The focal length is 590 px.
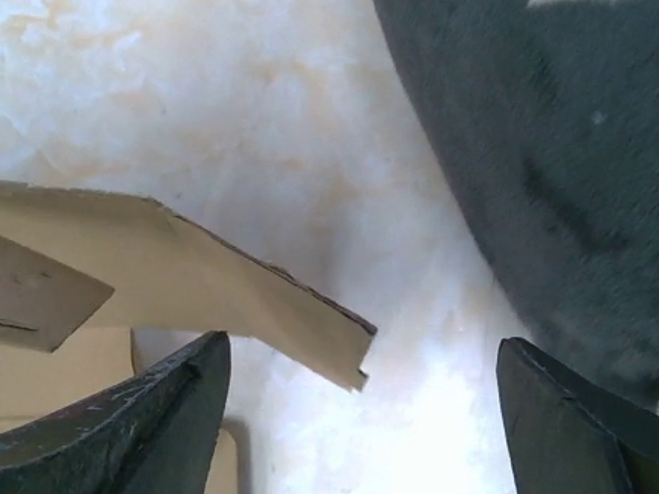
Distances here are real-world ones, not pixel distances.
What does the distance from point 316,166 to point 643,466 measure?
29.9 centimetres

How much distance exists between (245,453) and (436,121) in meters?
0.220

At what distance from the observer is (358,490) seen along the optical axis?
340 mm

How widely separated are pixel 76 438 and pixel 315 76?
1.007ft

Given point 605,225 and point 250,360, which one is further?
point 250,360

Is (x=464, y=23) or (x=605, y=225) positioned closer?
(x=605, y=225)

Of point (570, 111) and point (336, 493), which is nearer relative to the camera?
point (570, 111)

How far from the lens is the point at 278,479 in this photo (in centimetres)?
34.2

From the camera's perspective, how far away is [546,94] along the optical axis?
168 millimetres

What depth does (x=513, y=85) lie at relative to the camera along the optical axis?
179mm

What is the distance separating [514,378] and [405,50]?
0.157m

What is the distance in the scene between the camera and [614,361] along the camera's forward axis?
19.9cm

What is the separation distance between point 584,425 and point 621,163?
9.4cm

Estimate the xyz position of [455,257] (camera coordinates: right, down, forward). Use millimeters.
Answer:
(75, 6, 348)

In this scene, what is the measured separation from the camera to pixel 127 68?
1.189 feet

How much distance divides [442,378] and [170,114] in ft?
0.735

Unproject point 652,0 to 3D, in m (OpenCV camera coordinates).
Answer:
(0.075, -0.057, 0.133)

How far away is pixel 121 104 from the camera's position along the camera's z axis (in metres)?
0.361

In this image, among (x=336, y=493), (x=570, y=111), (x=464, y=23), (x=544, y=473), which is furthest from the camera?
(x=336, y=493)

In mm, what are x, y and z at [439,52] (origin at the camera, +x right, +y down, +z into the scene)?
(39, -69, 209)

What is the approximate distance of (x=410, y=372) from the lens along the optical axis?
0.344 metres

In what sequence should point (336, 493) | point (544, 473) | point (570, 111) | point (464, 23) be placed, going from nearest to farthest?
point (544, 473) → point (570, 111) → point (464, 23) → point (336, 493)

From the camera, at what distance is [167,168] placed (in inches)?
14.06
